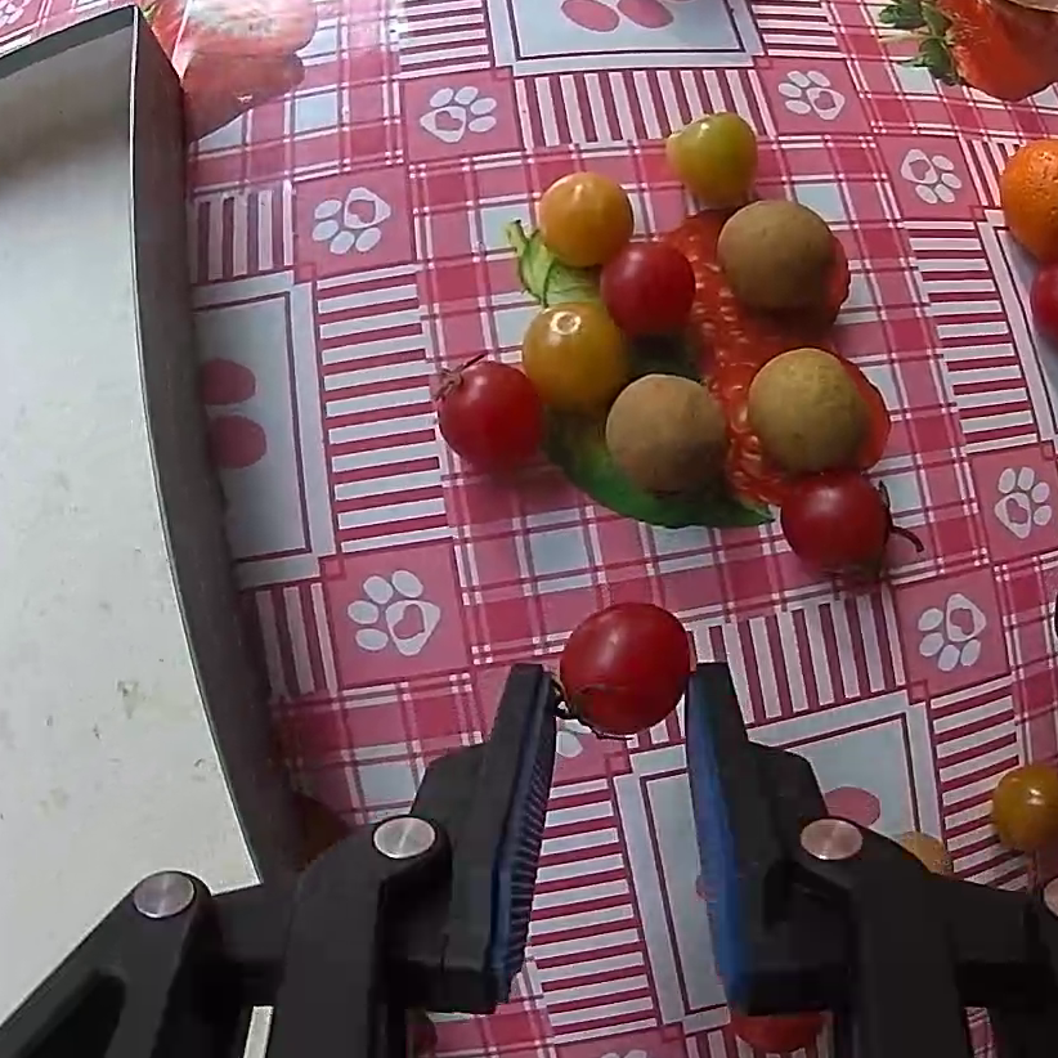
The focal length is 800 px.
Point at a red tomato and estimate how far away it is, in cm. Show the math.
Location: (624, 667)
Edge pixels: (595, 731), (654, 604)
Apparent size = sqrt((654 - 595)**2 + (731 - 604)**2) = 140 px
Physical size ~ 2.1 cm
Depth = focal length * physical size / apparent size = 800 * 2.1 / 140 = 12.0 cm
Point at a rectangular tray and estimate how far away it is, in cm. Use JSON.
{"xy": [158, 223], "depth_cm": 14.6}
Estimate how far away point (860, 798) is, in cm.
16.8
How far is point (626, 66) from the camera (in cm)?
19.2
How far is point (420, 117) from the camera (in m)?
0.18
